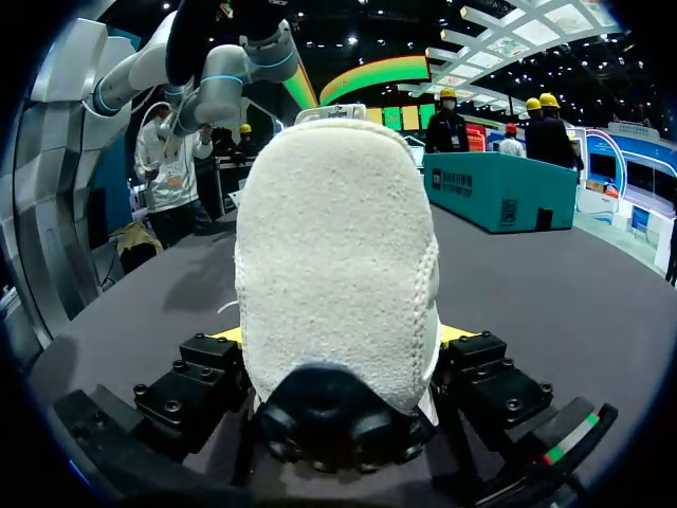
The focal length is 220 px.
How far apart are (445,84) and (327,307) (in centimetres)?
809.4

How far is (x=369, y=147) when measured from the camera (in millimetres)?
62

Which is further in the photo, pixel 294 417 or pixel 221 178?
pixel 221 178

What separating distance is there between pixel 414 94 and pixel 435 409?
775.4 cm

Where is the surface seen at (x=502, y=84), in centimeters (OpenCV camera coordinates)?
(519.8, -519.7, 447.5)

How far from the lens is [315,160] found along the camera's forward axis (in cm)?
6.1

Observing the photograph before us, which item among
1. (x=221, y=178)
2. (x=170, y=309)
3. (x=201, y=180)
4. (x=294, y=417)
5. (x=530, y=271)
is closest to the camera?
(x=294, y=417)

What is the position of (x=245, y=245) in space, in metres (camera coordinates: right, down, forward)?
(-0.029, 0.000, 0.063)

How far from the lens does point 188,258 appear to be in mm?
300

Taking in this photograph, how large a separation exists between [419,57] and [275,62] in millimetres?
7285

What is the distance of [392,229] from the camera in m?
0.06

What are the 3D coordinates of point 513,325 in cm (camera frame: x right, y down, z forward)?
(13.4, 6.4, 13.0)

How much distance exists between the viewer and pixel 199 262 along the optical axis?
28.5 centimetres

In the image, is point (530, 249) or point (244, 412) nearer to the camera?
point (244, 412)

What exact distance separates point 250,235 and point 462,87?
26.942ft

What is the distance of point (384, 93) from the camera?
19.330 ft

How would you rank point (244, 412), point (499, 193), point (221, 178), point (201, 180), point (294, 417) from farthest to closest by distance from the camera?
point (221, 178) > point (201, 180) > point (499, 193) > point (244, 412) > point (294, 417)

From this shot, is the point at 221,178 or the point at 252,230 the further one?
the point at 221,178

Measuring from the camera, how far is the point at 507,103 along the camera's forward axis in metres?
5.06

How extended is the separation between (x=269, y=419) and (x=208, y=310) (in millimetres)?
170

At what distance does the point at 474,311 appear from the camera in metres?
0.16

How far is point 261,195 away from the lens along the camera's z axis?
0.202 ft

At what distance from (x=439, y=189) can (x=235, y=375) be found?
0.58 metres
